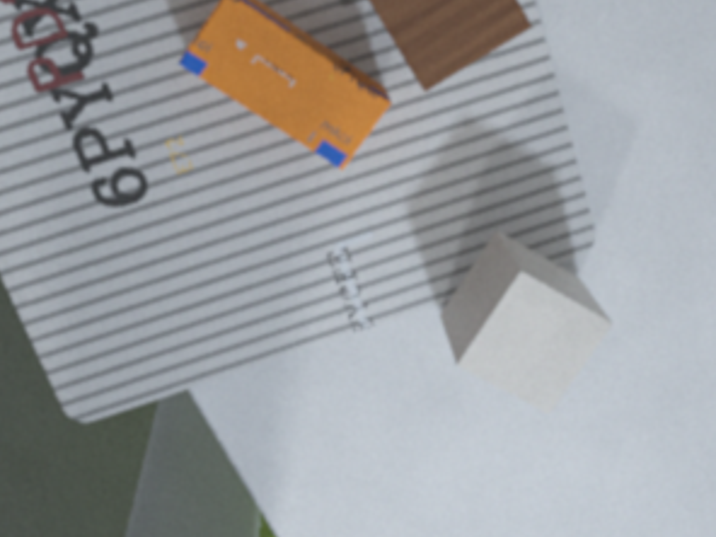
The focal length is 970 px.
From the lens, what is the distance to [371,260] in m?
0.473

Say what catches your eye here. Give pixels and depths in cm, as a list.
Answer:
- box (286, 76): 40.2 cm

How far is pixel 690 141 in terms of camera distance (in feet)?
1.518

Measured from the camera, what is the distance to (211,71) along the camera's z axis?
0.399 m

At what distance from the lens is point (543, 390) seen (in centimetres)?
44.7

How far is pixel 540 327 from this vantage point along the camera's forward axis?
43.5cm

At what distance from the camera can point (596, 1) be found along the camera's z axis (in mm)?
433
